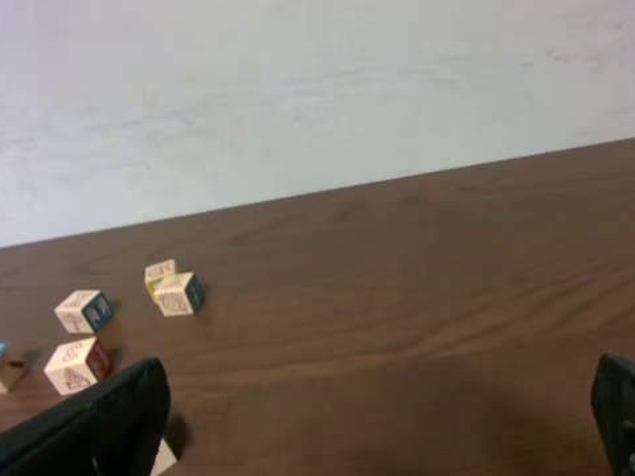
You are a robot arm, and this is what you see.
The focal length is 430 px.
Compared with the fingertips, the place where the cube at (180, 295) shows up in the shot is higher.
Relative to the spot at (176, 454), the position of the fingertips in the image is higher.
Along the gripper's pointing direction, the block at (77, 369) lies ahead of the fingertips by 179 millimeters.
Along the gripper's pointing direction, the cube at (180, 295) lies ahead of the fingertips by 258 millimeters.
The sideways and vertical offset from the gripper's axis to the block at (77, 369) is 226 millimeters to the left and 156 millimeters down.
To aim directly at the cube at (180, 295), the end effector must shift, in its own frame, down.
